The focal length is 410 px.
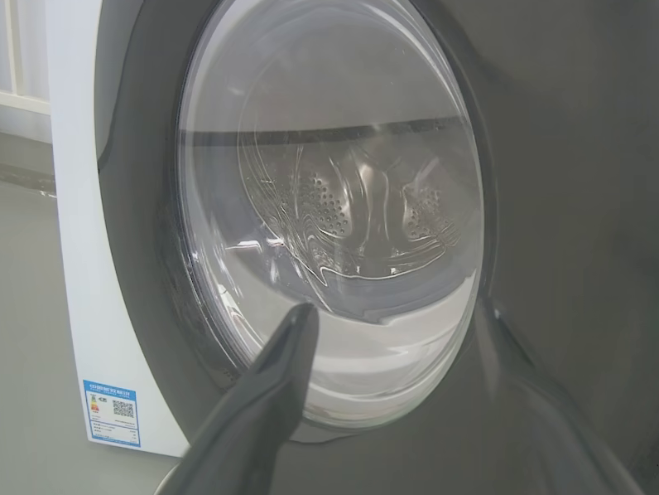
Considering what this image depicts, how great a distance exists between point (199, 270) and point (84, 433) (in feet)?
1.418

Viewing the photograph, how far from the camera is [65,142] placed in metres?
0.443

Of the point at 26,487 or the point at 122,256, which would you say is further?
the point at 26,487

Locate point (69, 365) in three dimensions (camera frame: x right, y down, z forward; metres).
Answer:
(-0.444, 0.205, 0.775)

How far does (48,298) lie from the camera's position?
935 mm

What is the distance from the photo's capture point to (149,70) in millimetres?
363

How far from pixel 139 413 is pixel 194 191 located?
34.6 cm

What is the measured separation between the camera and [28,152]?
1.494 m

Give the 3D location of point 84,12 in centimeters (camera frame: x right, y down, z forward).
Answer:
(-20.8, -20.2, 39.3)

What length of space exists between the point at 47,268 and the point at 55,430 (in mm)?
509

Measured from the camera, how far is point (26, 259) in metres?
1.063

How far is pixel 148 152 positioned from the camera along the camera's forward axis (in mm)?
400

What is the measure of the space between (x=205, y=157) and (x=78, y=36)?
16.2 centimetres

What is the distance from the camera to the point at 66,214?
473mm

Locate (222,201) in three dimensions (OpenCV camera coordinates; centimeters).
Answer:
(-9.0, -3.9, 38.0)

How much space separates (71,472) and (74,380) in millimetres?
185

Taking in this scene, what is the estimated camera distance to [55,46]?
0.408 meters

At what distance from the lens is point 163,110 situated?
0.380 m

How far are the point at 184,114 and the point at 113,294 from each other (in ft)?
0.800
